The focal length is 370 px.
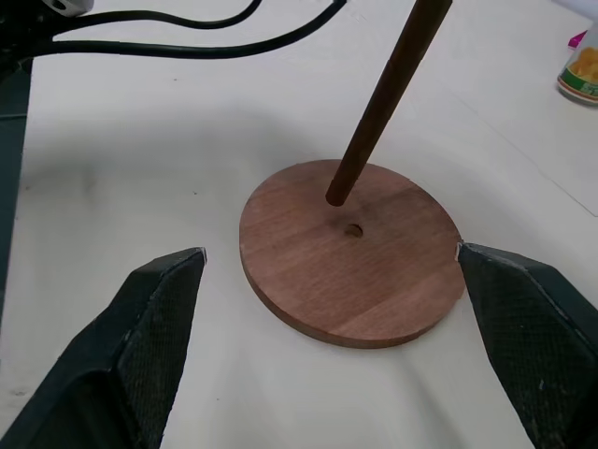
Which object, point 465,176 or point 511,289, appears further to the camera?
point 465,176

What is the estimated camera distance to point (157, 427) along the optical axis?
0.07 metres

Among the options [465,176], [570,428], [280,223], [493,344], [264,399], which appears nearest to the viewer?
[570,428]

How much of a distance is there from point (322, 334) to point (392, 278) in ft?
0.17

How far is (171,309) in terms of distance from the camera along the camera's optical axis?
7.7cm

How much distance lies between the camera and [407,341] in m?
0.19

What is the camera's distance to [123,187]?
24.6 cm

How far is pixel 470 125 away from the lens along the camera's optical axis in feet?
1.14

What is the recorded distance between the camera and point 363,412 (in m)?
0.17

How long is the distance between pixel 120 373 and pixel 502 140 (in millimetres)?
370

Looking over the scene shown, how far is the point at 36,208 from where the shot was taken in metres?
0.23

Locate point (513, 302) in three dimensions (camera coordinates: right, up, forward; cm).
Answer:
(4.6, -1.6, 7.7)

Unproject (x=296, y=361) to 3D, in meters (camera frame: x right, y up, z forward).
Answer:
(0.001, -0.068, 0.181)

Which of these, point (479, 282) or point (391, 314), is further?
point (391, 314)

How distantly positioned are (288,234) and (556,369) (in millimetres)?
166

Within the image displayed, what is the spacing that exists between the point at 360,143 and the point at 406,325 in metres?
0.10

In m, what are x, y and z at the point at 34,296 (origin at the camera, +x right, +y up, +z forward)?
(-0.137, -0.038, 0.191)

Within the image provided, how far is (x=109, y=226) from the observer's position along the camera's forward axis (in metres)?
0.22

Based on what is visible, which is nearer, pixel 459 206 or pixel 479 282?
pixel 479 282

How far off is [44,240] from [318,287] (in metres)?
0.16

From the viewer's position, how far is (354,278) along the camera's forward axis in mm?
204

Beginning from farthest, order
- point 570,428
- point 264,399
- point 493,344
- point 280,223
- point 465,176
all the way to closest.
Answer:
1. point 465,176
2. point 280,223
3. point 264,399
4. point 493,344
5. point 570,428
